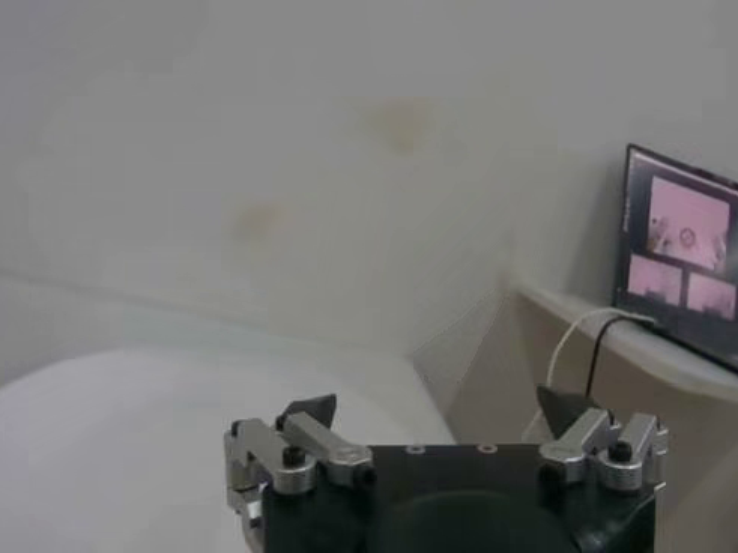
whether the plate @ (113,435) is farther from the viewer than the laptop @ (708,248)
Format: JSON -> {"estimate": false}
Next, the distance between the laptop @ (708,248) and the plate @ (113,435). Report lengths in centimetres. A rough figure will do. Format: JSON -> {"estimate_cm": 83}
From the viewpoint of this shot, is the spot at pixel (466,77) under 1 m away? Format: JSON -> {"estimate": true}
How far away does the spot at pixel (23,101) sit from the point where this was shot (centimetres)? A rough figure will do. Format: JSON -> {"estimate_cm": 62}
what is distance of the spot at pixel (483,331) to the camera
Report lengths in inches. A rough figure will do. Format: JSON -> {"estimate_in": 30}
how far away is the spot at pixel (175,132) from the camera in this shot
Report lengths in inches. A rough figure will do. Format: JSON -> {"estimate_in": 25}
